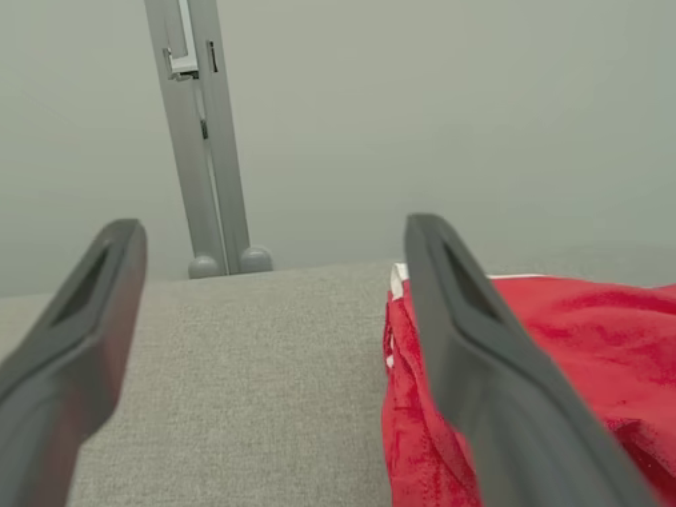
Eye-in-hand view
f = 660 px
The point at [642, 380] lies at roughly 28.7 centimeters from the camera.
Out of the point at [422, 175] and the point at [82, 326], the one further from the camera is the point at [422, 175].
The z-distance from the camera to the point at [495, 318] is 9.3 centimeters.
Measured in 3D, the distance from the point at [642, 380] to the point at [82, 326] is 25.8 centimeters.
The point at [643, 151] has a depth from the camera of 80.0 centimeters.
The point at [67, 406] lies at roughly 7.8 centimeters from the camera.
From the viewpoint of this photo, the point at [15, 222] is 78.0 centimeters away.
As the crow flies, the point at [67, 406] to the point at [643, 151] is 82.8 centimeters.
